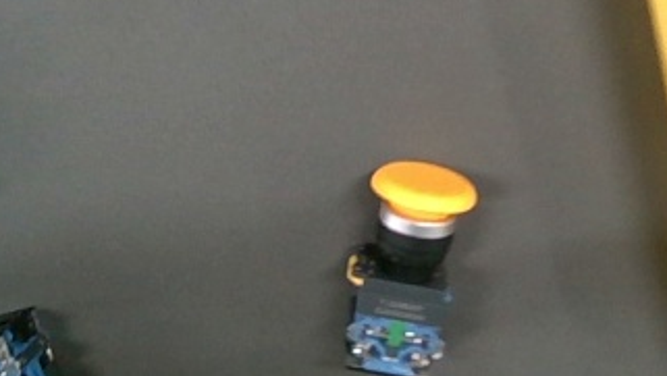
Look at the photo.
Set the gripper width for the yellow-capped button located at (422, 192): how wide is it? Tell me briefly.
Roughly 39mm.
